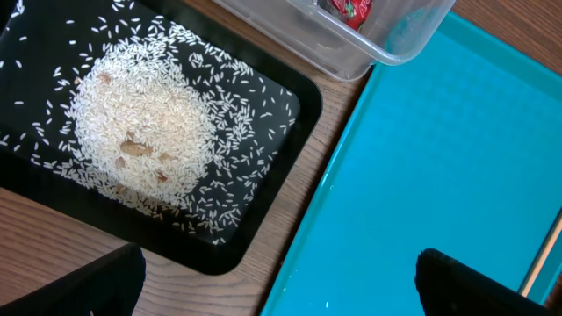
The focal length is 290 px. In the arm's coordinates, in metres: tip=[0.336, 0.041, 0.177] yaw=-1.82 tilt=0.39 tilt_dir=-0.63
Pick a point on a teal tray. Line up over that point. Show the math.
Teal tray: pixel (442, 181)
Spot straight below the gripper: (252, 175)
Offset right in the image ≈ 0.200 m
Offset up in the image ≈ -0.008 m
Image right, in the arm's axes = (cos(yaw), sin(yaw)) = (cos(-1.82), sin(-1.82)) = (-0.247, -0.969)
Image up, in the arm's axes = (-sin(yaw), cos(yaw)) = (0.969, -0.247)
Move = offset right × image right + offset up × image up = 0.200 × (-0.247, -0.969) + (-0.008) × (0.969, -0.247) = (-0.057, -0.192) m
Goal = tip + move = (0.336, 0.041) + (-0.057, -0.192) = (0.279, -0.151) m
Length of the move = √((-0.057)² + (-0.192)²) = 0.200 m
Lined up before the move (within 0.02 m)? 0.200 ≥ 0.02, so no
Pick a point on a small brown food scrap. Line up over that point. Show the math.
Small brown food scrap: pixel (133, 148)
Spot straight below the gripper: (252, 175)
Offset right in the image ≈ -0.106 m
Offset up in the image ≈ 0.026 m
Image right, in the arm's axes = (cos(yaw), sin(yaw)) = (cos(-1.82), sin(-1.82)) = (-0.247, -0.969)
Image up, in the arm's axes = (-sin(yaw), cos(yaw)) = (0.969, -0.247)
Move = offset right × image right + offset up × image up = -0.106 × (-0.247, -0.969) + 0.026 × (0.969, -0.247) = (0.051, 0.096) m
Goal = tip + move = (0.336, 0.041) + (0.051, 0.096) = (0.387, 0.137) m
Length of the move = √(0.051² + 0.096²) = 0.109 m
Lined up before the move (within 0.02 m)? 0.109 ≥ 0.02, so no
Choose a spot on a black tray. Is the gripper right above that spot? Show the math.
Black tray: pixel (30, 180)
Spot straight below the gripper: (252, 175)
Offset right in the image ≈ -0.186 m
Offset up in the image ≈ -0.001 m
Image right, in the arm's axes = (cos(yaw), sin(yaw)) = (cos(-1.82), sin(-1.82)) = (-0.247, -0.969)
Image up, in the arm's axes = (-sin(yaw), cos(yaw)) = (0.969, -0.247)
Move = offset right × image right + offset up × image up = -0.186 × (-0.247, -0.969) + (-0.001) × (0.969, -0.247) = (0.045, 0.180) m
Goal = tip + move = (0.336, 0.041) + (0.045, 0.180) = (0.381, 0.221) m
Length of the move = √(0.045² + 0.180²) = 0.186 m
Lined up (within 0.02 m)? 0.186 ≥ 0.02, so no
